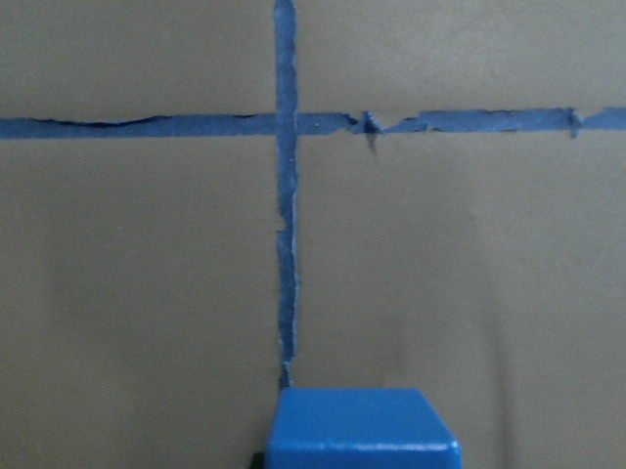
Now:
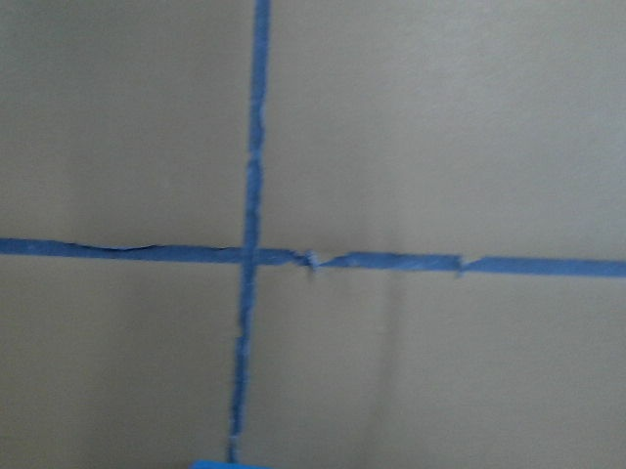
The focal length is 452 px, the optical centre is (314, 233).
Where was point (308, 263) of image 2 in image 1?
[367, 128]
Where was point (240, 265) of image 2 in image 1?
[274, 136]
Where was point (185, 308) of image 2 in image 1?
[204, 197]
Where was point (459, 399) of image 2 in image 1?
[582, 299]
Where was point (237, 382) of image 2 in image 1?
[279, 292]
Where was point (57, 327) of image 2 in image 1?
[32, 233]
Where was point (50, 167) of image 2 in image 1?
[14, 22]
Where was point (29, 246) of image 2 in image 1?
out of view
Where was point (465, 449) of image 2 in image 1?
[593, 366]
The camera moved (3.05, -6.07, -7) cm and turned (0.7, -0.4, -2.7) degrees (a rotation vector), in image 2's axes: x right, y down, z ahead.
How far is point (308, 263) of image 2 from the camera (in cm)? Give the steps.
Same point in image 1: (367, 128)
Lens distortion: small
Without the rotation = (367, 128) rotated by (-0.7, 0.4, 2.7) degrees = (375, 136)
Disparity in y = 136 - 263 = -127 px
Pixels from centre = 136 - 233 = -97 px
Depth = (focal length · move down - pixels from centre · move ahead) / disparity = (452 · (-6.07) - (-97) · (-7)) / (-127) = (-2743.64 - 679) / (-127) = -3422.64 / (-127) = 26.9 cm
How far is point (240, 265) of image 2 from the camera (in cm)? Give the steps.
Same point in image 1: (274, 136)
Lens distortion: small
Without the rotation = (274, 136) rotated by (-0.7, 0.4, 2.7) degrees = (282, 140)
Disparity in y = 140 - 265 = -125 px
Pixels from centre = 140 - 233 = -93 px
Depth = (focal length · move down - pixels from centre · move ahead) / disparity = (452 · (-6.07) - (-93) · (-7)) / (-125) = (-2743.64 - 651) / (-125) = -3394.64 / (-125) = 27.2 cm
